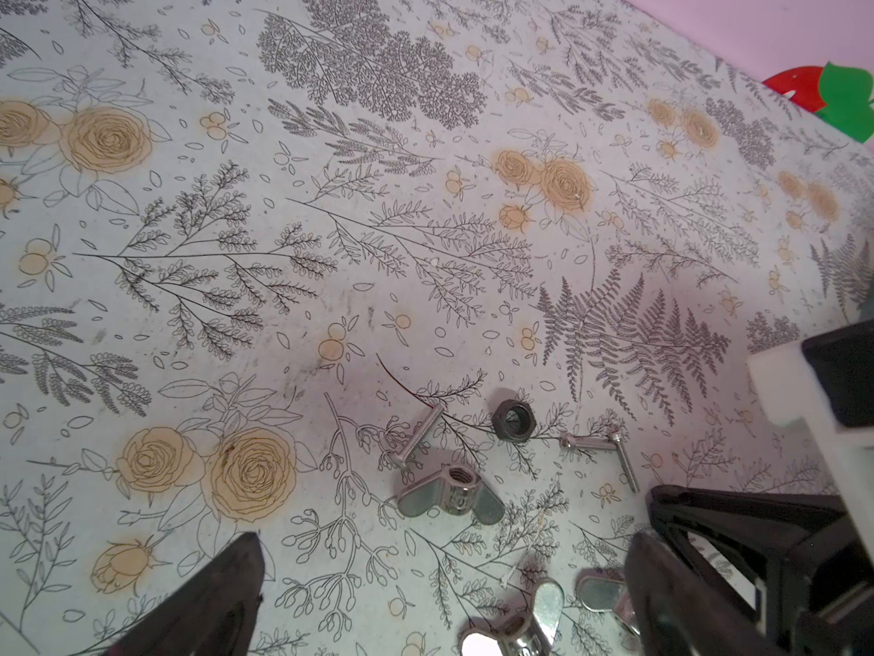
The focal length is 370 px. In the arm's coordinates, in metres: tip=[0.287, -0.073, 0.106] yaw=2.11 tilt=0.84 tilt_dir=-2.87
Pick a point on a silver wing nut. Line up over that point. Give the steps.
Silver wing nut: at (451, 492)
Going straight down, the gripper lands at: (395, 511)
Error right in the image ≈ 0.024 m
Error up in the image ≈ 0.009 m
Image right, in the arm's axes = (cos(yaw), sin(yaw)) = (cos(2.11), sin(2.11)) = (-0.513, 0.858)
Image up, in the arm's axes = (-sin(yaw), cos(yaw)) = (-0.858, -0.513)
Move = error right × image right + error up × image up = 0.024 × (-0.513, 0.858) + 0.009 × (-0.858, -0.513) = (-0.020, 0.016) m
New position = tip + move = (0.287, -0.073) + (-0.020, 0.016) = (0.267, -0.057) m
Distance to move = √((-0.020)² + 0.016²) = 0.026 m
Lined up already (within 0.02 m)? 0.026 ≥ 0.02, so no
